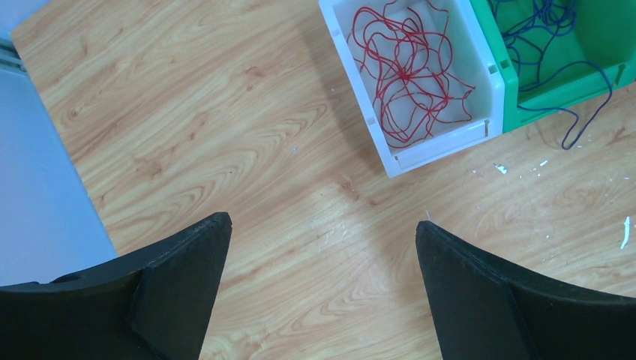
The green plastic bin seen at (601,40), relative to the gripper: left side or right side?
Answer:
right
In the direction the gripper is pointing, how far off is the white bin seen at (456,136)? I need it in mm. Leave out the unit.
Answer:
158
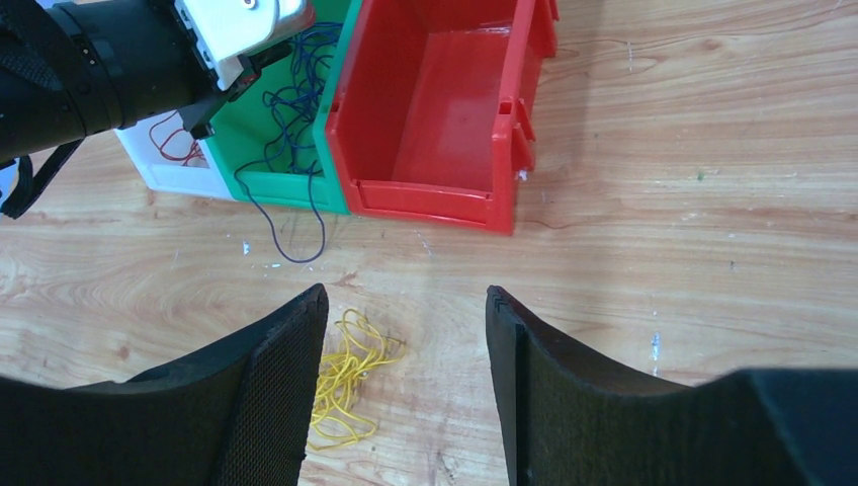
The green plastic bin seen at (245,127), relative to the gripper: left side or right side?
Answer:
left
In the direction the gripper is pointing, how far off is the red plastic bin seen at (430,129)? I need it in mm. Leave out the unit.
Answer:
204
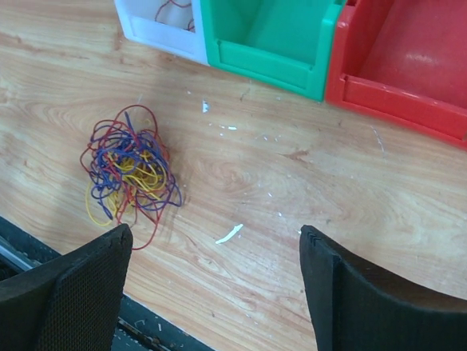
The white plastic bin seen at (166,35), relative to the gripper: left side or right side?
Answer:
left
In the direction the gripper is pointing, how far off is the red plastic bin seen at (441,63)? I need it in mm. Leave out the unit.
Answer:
173
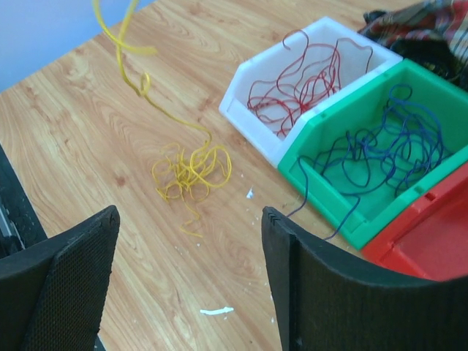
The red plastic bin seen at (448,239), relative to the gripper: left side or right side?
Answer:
right
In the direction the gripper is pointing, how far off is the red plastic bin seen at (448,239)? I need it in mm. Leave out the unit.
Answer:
70
